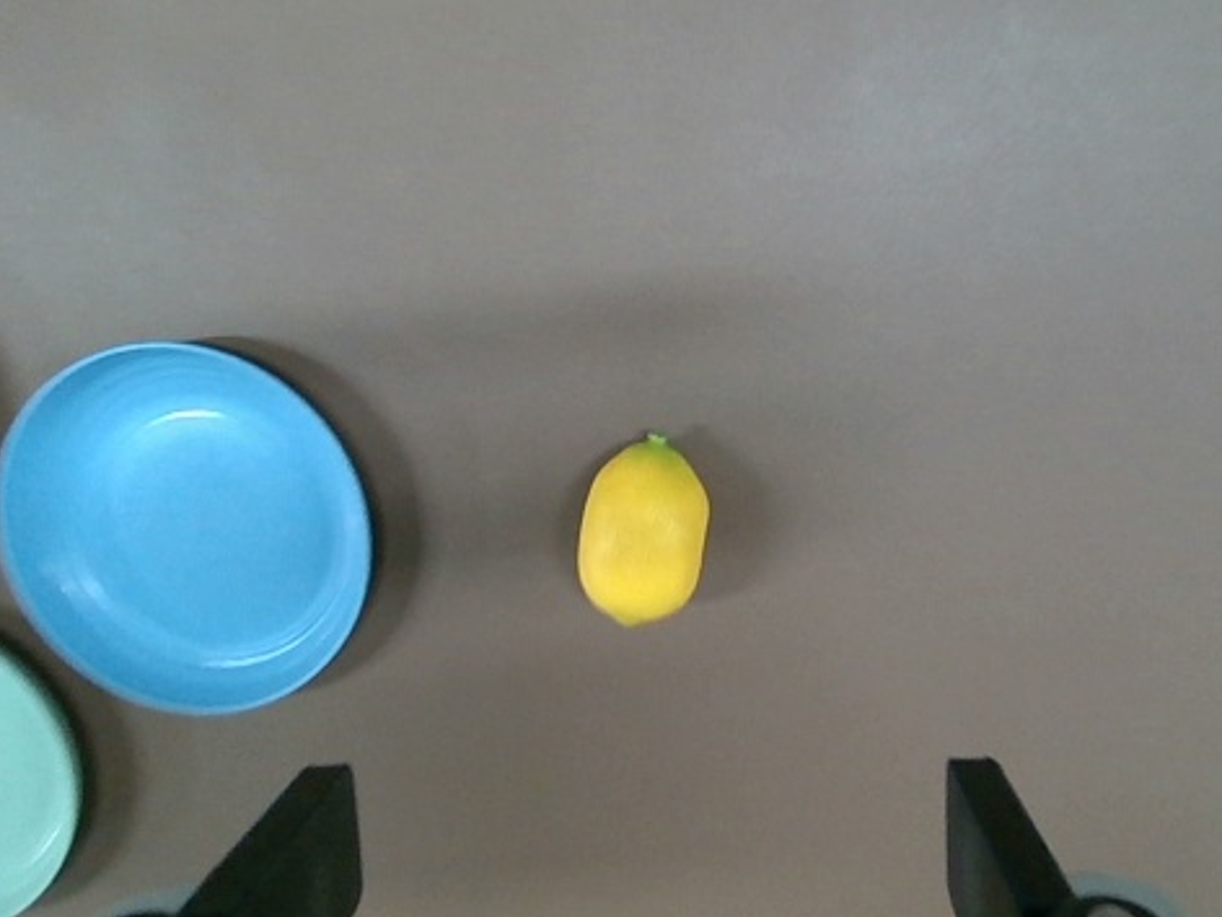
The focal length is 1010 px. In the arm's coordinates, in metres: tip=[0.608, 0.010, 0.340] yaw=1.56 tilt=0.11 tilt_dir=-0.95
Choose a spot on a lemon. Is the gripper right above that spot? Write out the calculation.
Lemon: at (643, 537)
Spot straight below the gripper: (754, 404)
Error right in the image ~ -0.048 m
Error up in the image ~ -0.052 m
Image right, in the arm's axes = (cos(yaw), sin(yaw)) = (cos(1.56), sin(1.56)) = (0.011, 1.000)
Image up, in the arm's axes = (-sin(yaw), cos(yaw)) = (-1.000, 0.011)
Move = error right * image right + error up * image up = -0.048 * (0.011, 1.000) + (-0.052) * (-1.000, 0.011) = (0.051, -0.049) m
New position = tip + move = (0.608, 0.010) + (0.051, -0.049) = (0.659, -0.039) m
Length of the move = sqrt(0.051**2 + (-0.049)**2) = 0.071 m
Lined up (within 0.02 m)? 0.071 >= 0.02, so no
